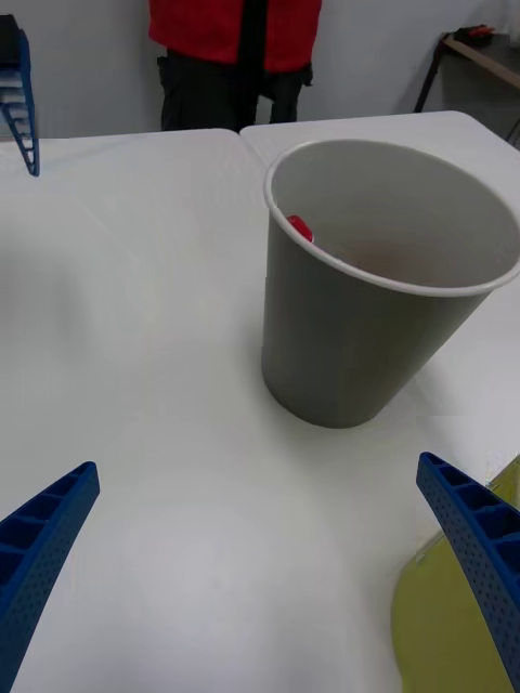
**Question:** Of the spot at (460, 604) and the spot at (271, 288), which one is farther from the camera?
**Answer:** spot at (271, 288)

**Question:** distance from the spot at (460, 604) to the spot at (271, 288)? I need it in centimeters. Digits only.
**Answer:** 26

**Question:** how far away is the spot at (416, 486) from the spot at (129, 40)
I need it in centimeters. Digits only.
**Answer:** 163

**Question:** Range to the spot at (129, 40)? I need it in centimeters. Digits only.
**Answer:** 140

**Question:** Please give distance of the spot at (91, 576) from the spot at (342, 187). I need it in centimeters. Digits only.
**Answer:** 41

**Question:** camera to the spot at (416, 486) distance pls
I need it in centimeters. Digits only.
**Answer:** 43

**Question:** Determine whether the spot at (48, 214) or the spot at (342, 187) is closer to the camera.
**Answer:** spot at (342, 187)

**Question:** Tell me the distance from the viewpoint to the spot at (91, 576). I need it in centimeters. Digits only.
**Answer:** 34

